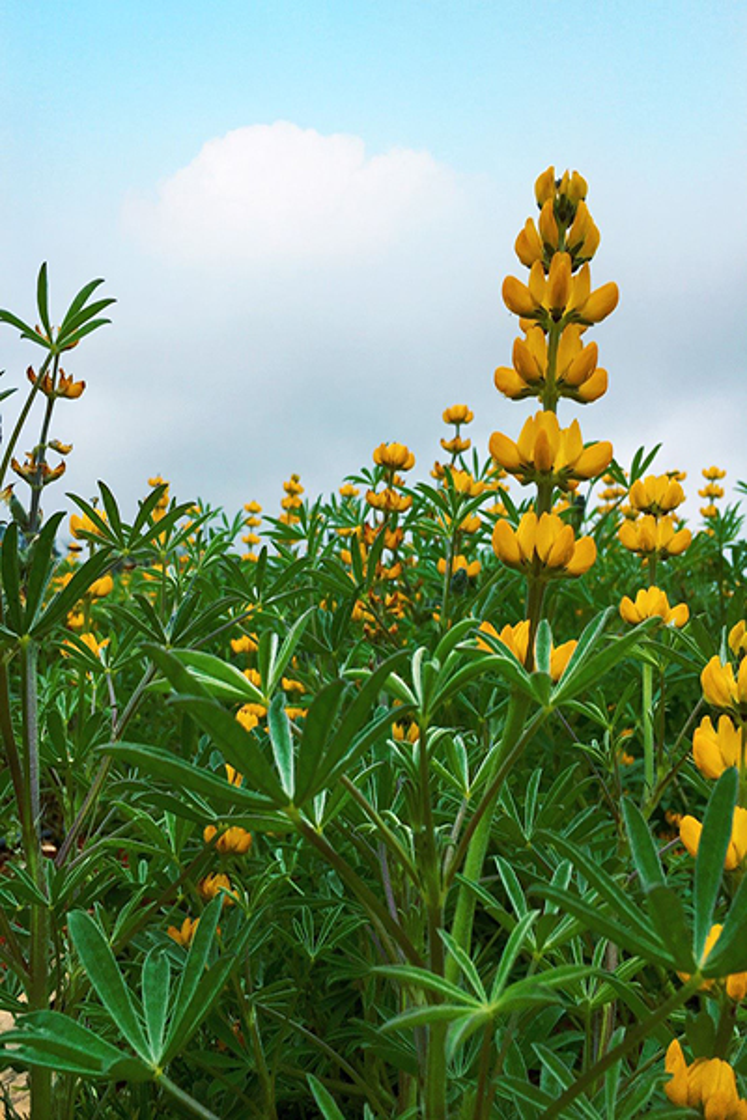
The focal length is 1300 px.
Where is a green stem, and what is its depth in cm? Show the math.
Location: (482, 835)
Edge pixels: (449, 977), (520, 693)
Size in the image = sqrt((520 - 449)**2 + (977 - 693)**2) = 293 px
True size ~ 8.5 cm
Distance from the camera = focal length * true size / size in the image = 1300 * 8.5 / 293 = 37.7 cm
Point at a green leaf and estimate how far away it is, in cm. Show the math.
Location: (712, 854)
Edge pixels: (695, 958), (729, 768)
Size in the image = sqrt((729 - 695)**2 + (958 - 768)**2) = 193 px
True size ~ 4.8 cm
Distance from the camera = focal length * true size / size in the image = 1300 * 4.8 / 193 = 32.3 cm
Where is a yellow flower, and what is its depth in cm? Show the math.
Location: (549, 452)
Edge pixels: (490, 447), (611, 458)
Size in the image = sqrt((611 - 490)**2 + (458 - 447)**2) = 121 px
True size ~ 3.9 cm
Distance from the camera = focal length * true size / size in the image = 1300 * 3.9 / 121 = 41.9 cm
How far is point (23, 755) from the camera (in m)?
0.486
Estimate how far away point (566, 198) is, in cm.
43.0
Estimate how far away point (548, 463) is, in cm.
40.8
